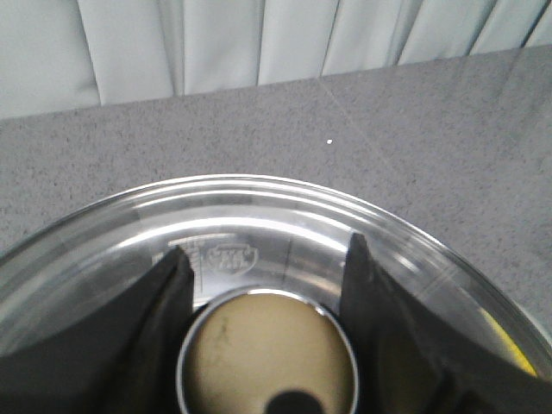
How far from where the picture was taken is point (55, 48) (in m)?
0.413

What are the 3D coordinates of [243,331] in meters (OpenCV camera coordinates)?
(-0.008, 0.033, 0.099)

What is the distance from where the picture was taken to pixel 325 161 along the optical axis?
17.99 inches

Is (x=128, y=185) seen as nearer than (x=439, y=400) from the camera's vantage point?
No

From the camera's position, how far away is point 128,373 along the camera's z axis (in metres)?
0.074

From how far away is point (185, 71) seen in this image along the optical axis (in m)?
0.490

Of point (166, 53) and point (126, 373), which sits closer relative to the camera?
point (126, 373)

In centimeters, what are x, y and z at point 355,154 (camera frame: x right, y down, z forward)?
(8.8, -3.7, 47.0)

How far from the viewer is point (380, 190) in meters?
0.435

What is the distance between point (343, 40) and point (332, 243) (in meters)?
0.409

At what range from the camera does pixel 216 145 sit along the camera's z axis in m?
0.456

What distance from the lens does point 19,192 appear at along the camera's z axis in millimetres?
382

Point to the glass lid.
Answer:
(362, 228)

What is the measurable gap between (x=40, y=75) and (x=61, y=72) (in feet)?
0.063

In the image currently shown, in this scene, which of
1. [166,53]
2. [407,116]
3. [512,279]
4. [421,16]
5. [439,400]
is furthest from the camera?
[421,16]

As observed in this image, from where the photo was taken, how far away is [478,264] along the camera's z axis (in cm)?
38.2

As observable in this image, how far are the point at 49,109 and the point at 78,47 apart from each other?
8.1 centimetres

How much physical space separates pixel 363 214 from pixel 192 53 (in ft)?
1.133
